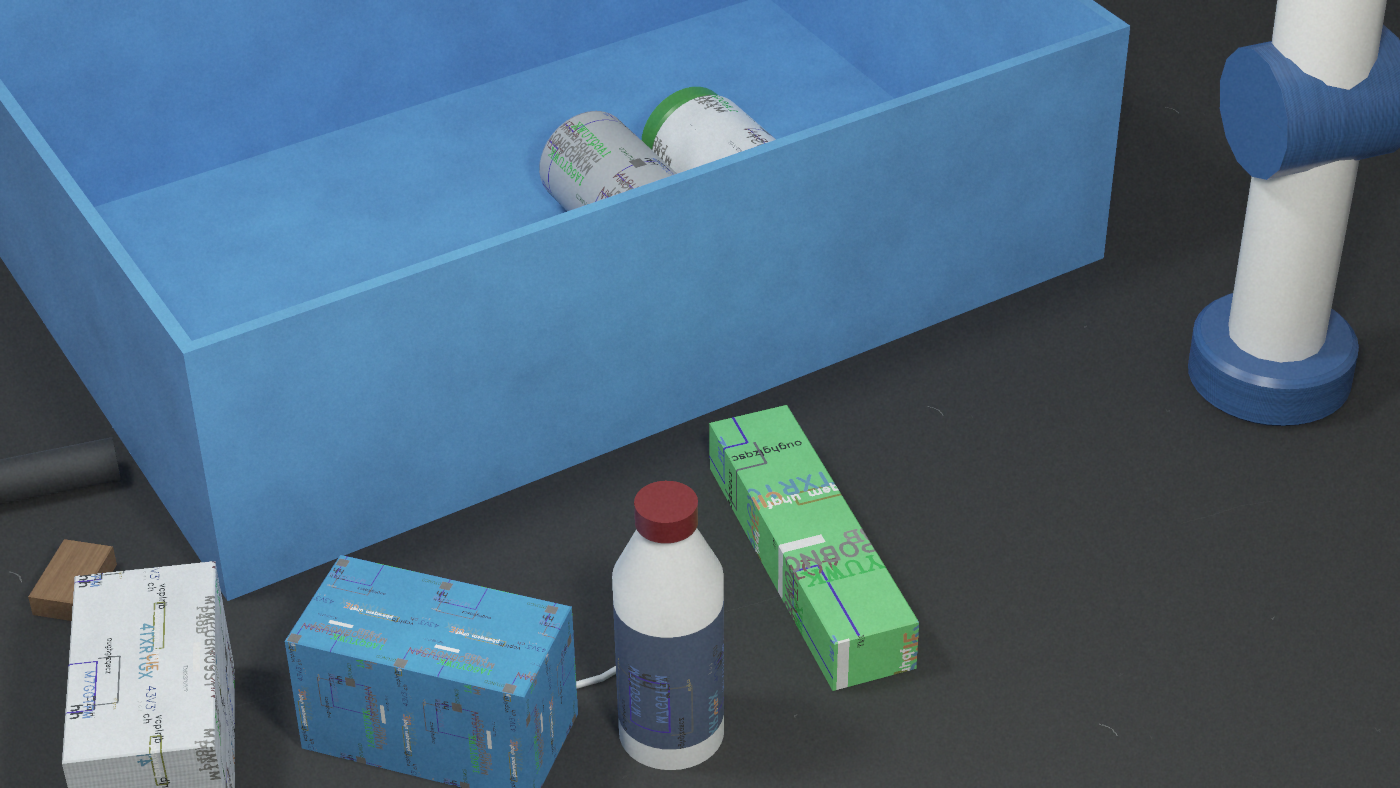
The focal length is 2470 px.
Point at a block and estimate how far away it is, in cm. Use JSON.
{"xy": [62, 573], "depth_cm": 133.4}
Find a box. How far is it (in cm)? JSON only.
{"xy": [433, 676], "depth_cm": 118.5}
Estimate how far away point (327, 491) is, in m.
1.332
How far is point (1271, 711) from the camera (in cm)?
126.7
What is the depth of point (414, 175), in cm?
165.1
